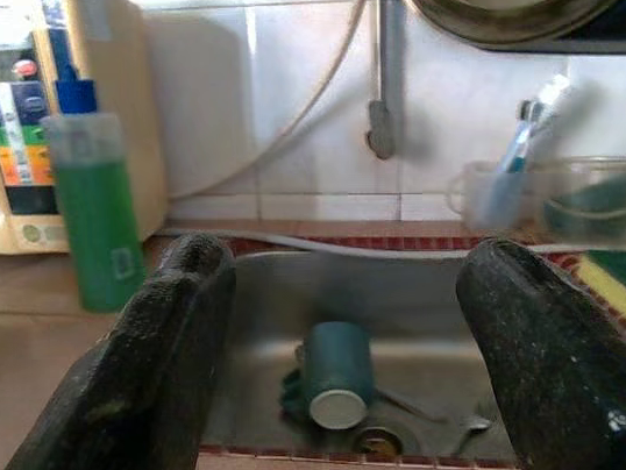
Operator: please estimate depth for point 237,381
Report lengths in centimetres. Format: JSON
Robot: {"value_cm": 53.8}
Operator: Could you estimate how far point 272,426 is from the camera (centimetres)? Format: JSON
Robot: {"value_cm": 50.2}
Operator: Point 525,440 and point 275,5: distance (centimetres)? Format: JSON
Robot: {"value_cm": 57.4}
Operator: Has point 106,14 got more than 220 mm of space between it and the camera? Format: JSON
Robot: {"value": true}
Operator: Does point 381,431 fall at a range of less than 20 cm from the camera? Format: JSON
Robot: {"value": false}
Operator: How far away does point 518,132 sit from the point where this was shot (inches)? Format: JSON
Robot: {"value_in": 19.9}
